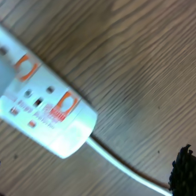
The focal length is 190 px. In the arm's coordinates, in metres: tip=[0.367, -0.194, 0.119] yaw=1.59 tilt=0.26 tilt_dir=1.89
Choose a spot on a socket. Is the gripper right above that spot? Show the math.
Socket: at (42, 107)
Where the gripper would land: (62, 94)
Error right in the image ≈ -0.020 m
Error up in the image ≈ -0.012 m
Image right, in the arm's axes = (cos(yaw), sin(yaw)) = (cos(1.59), sin(1.59)) = (-0.019, 1.000)
Image up, in the arm's axes = (-sin(yaw), cos(yaw)) = (-1.000, -0.019)
Move = error right × image right + error up × image up = -0.020 × (-0.019, 1.000) + (-0.012) × (-1.000, -0.019) = (0.012, -0.020) m
New position = tip + move = (0.367, -0.194) + (0.012, -0.020) = (0.379, -0.214) m
Length of the move = √(0.012² + (-0.020)²) = 0.023 m
Lined up (within 0.02 m)? 0.023 ≥ 0.02, so no
